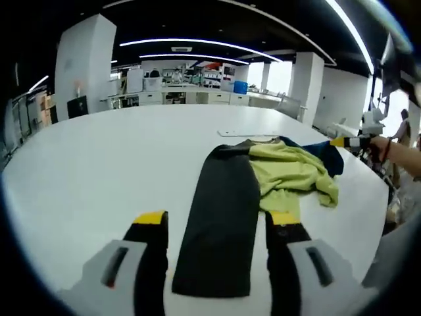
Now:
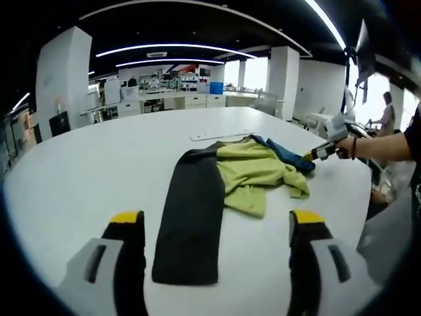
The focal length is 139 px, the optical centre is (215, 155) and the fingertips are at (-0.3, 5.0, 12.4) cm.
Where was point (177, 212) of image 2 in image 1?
[207, 212]
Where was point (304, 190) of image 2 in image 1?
[333, 198]
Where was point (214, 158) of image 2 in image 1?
[247, 157]
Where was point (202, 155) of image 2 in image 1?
[233, 152]
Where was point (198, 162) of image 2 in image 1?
[229, 159]
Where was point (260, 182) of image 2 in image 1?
[295, 186]
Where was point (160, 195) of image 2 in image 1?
[186, 191]
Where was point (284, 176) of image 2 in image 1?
[316, 182]
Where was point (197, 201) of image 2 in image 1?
[229, 201]
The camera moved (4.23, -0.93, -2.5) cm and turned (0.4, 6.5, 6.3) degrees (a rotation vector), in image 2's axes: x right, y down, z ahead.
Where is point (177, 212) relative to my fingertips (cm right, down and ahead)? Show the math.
Match in image 1: (207, 212)
Lens distortion: too large to triangulate
Depth ≈ 22.8 cm
Right of the camera ≈ -6.9 cm
Down from the camera ≈ 10.2 cm
Offset = (right, down, depth) − fingertips = (-6.9, 10.2, 22.8) − (-0.3, 5.0, 12.4) = (-6.6, 5.2, 10.4) cm
Between the fingers? no
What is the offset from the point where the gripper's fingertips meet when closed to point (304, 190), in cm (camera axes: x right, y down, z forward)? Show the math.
Match in image 1: (333, 198)
Lens distortion: too large to triangulate
Depth ≈ 26.8 cm
Right of the camera ≈ 20.6 cm
Down from the camera ≈ 8.2 cm
Offset = (right, down, depth) − fingertips = (20.6, 8.2, 26.8) − (-0.3, 5.0, 12.4) = (20.9, 3.2, 14.4) cm
Between the fingers? no
